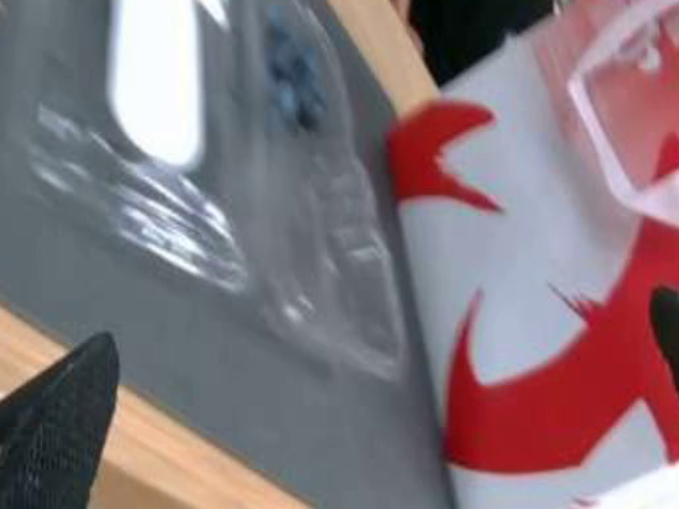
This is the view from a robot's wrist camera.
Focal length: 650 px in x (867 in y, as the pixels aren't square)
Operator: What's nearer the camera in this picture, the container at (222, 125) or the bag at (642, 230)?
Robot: container
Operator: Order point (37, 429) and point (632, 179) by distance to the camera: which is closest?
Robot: point (37, 429)
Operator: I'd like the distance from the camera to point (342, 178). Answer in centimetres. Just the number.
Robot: 42.1
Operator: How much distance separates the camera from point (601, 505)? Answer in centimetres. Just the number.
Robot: 36.7
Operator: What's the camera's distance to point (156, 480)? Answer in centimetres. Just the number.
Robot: 19.5
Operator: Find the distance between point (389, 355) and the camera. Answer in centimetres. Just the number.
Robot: 38.9
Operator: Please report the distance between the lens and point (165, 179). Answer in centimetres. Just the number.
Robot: 24.9
